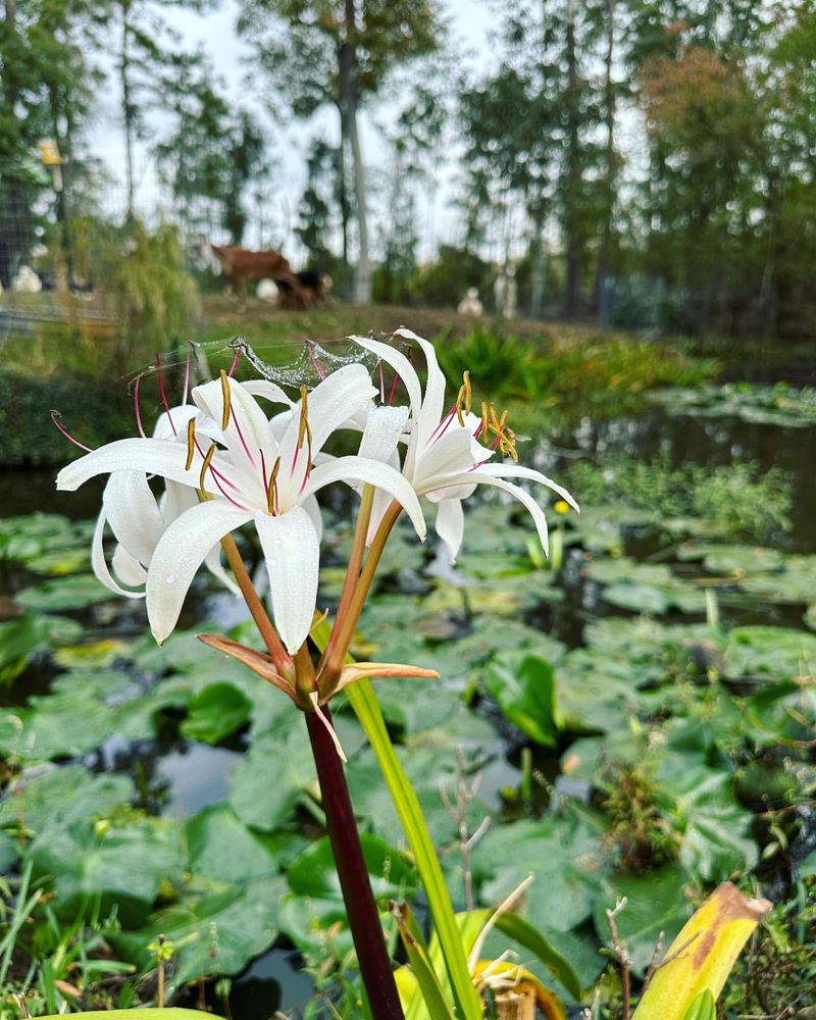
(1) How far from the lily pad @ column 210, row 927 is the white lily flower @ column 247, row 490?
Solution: 58.9 centimeters
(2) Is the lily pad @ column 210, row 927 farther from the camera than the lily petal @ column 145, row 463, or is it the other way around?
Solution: the lily pad
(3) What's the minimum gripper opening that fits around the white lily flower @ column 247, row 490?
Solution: 13.6 centimeters
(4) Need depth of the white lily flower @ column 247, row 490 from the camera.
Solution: 45.7 centimeters
